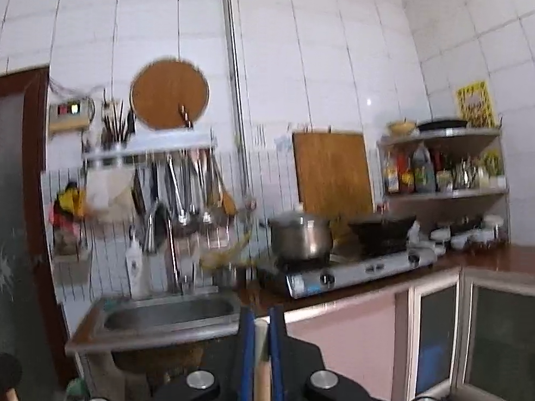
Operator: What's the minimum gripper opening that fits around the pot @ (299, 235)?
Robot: Roughly 23cm
